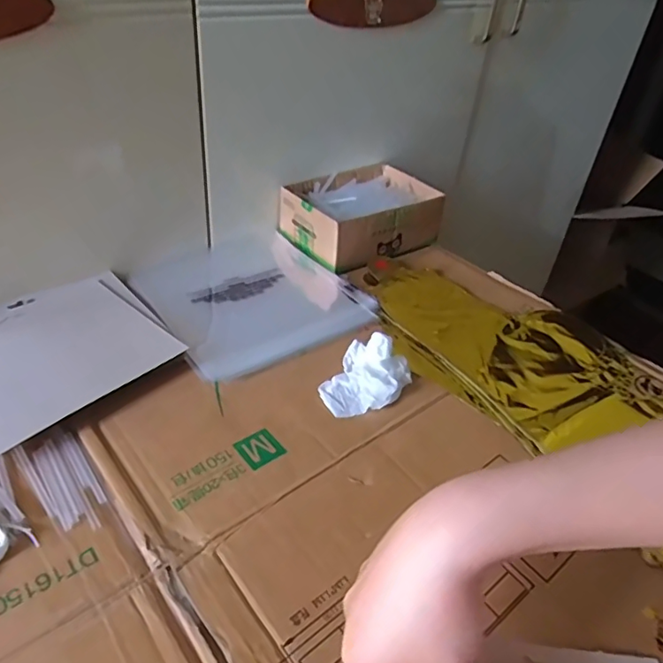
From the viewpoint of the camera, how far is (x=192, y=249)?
0.694 m

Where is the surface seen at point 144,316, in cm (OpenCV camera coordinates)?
(-18.8, -1.5, 54.8)

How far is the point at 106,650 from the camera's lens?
1.061 feet

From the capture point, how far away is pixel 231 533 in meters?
0.388

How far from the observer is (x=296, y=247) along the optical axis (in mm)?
724

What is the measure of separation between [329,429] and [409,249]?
0.366 meters

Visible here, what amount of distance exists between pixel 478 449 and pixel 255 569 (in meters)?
0.213

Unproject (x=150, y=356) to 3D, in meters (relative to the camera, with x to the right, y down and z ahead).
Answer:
(-0.171, 0.024, 0.515)

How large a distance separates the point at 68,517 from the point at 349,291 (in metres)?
0.375

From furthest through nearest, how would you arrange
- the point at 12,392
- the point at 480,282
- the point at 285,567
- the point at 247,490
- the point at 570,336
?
the point at 480,282 → the point at 570,336 → the point at 12,392 → the point at 247,490 → the point at 285,567

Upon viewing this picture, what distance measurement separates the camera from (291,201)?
0.701 meters

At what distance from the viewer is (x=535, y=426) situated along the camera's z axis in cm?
49.7

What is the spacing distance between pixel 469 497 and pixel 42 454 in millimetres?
354

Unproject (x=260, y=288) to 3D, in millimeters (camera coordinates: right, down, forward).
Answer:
(-83, -50, 633)

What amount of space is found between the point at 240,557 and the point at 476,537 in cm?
21.0

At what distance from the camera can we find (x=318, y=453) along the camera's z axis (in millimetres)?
454

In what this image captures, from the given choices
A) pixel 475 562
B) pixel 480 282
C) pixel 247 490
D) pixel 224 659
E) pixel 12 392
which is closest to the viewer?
pixel 475 562

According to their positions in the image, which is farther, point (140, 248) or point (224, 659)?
point (140, 248)

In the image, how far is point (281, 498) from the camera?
0.415m

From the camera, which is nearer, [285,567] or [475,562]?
[475,562]

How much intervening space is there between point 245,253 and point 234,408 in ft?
1.021

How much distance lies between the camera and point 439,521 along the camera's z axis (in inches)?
8.81

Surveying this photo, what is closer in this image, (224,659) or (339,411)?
(224,659)
